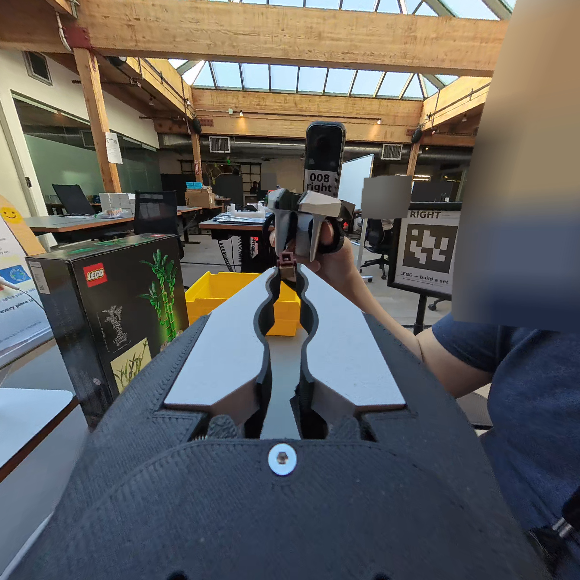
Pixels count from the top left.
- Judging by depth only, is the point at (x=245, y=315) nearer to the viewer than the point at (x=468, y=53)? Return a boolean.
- true
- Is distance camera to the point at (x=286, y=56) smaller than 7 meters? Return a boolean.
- true
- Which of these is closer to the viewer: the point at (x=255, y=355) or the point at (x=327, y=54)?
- the point at (x=255, y=355)
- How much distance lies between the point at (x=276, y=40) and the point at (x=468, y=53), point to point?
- 2.84 meters
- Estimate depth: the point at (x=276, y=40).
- 3.46 meters
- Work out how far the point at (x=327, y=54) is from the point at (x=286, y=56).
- 0.59 meters
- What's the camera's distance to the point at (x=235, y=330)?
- 0.09 meters
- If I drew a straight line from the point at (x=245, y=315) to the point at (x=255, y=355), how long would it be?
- 0.02 meters
